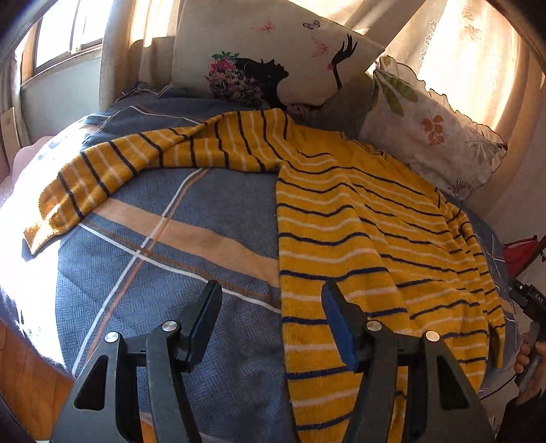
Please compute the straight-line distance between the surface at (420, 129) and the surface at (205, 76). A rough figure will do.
about 48 centimeters

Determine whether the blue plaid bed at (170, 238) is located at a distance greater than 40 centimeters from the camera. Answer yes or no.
no

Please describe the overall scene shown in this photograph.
A long-sleeved yellow garment with dark stripes is spread out on a bed with a dark blue plaid cover. Pillows with floral decoration rest at the head of the bed, in front of light-coloured curtains and near a window. The dark fingers of a gripper extend into the view from the bottom edge.

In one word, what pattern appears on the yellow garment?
Stripes

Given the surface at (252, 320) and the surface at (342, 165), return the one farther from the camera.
the surface at (342, 165)

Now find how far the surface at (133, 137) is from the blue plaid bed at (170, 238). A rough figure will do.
about 16 centimeters

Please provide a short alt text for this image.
A robotic gripper is positioned before a striped yellow garment laid out on a bed.

